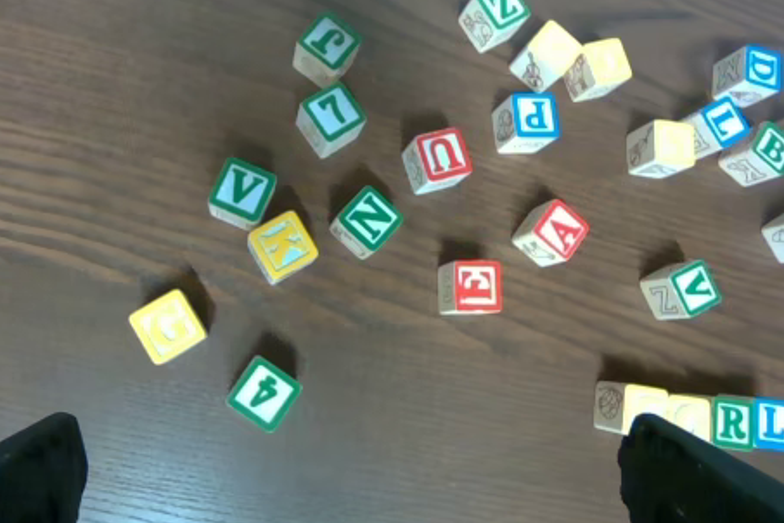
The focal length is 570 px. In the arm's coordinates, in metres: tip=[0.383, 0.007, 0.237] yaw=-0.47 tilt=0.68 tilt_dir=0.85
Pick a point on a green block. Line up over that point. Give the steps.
Green block: at (265, 392)
Where the gripper would land: (264, 388)
Offset right in the image ≈ 0.001 m
Offset up in the image ≈ -0.002 m
Image right, in the arm's axes = (cos(yaw), sin(yaw)) = (cos(-0.47), sin(-0.47)) = (0.892, -0.453)
Image up, in the arm's axes = (-sin(yaw), cos(yaw)) = (0.453, 0.892)
Move = offset right · image right + offset up · image up = 0.001 · (0.892, -0.453) + (-0.002) · (0.453, 0.892) = (0.000, -0.002) m
Target = tip + move = (0.383, 0.007) + (0.000, -0.002) = (0.383, 0.005) m
Distance to move = √(0.000² + (-0.002)²) = 0.002 m
Already lined up (within 0.02 m)? 0.002 < 0.02, so yes
